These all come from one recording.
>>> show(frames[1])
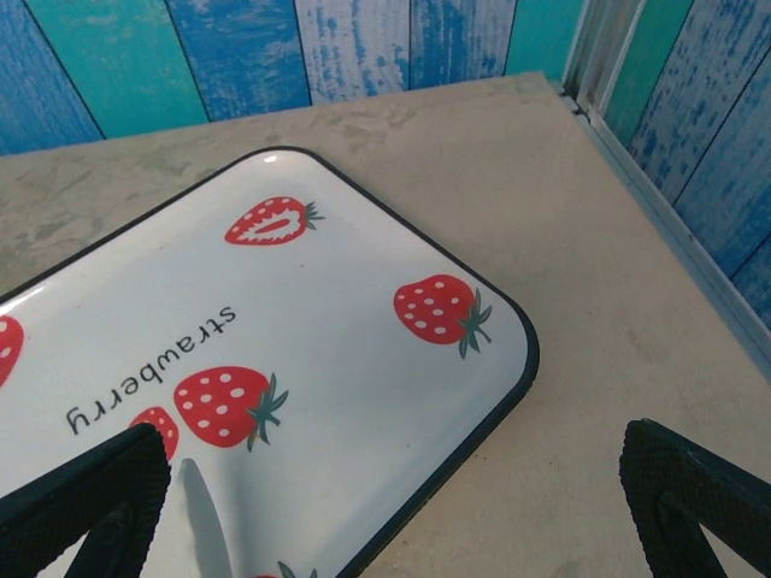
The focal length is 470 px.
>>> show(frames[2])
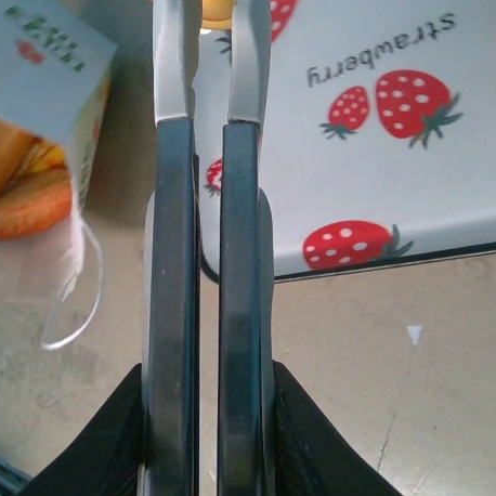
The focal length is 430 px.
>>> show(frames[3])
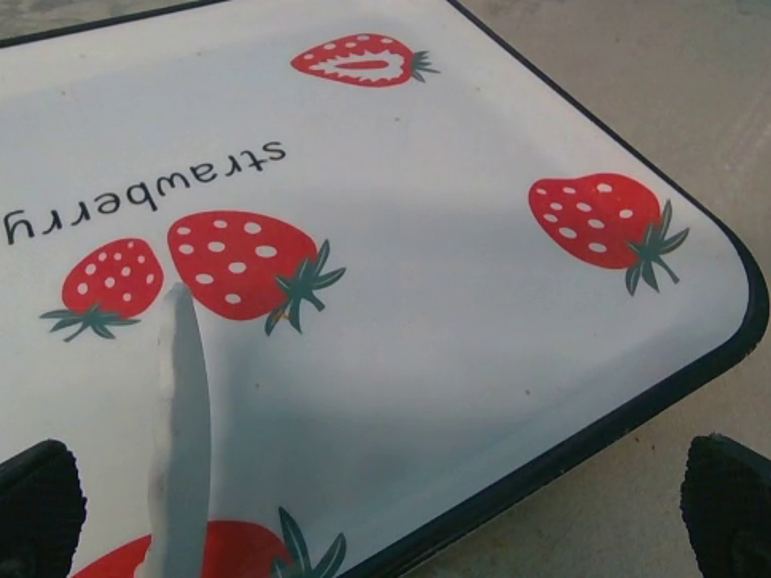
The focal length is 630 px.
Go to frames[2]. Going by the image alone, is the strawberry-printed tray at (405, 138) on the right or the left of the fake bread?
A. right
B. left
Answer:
A. right
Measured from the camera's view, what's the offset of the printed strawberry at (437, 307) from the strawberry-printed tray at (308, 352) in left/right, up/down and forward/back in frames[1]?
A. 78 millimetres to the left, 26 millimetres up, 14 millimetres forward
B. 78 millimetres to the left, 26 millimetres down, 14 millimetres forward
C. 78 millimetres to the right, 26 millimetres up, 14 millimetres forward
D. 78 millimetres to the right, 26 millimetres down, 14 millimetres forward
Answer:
C. 78 millimetres to the right, 26 millimetres up, 14 millimetres forward
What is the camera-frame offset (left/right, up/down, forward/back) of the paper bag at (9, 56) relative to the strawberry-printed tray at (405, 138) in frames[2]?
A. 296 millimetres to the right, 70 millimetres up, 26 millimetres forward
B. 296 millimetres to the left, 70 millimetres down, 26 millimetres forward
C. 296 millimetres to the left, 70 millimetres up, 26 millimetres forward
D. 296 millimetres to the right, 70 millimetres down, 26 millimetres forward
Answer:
C. 296 millimetres to the left, 70 millimetres up, 26 millimetres forward
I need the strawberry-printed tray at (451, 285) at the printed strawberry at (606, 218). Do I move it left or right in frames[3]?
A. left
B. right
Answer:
B. right
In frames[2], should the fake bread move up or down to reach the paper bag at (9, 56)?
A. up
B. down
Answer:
A. up
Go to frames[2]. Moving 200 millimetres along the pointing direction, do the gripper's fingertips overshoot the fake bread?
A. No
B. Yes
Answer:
A. No
